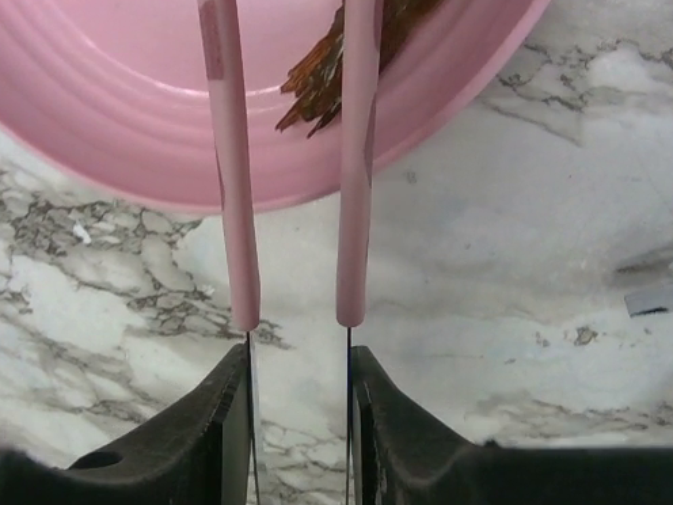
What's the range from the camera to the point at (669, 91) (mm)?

135

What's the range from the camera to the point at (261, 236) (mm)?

185

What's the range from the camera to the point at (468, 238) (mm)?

165

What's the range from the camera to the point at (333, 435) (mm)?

216

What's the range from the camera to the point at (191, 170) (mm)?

165

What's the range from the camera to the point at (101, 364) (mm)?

237

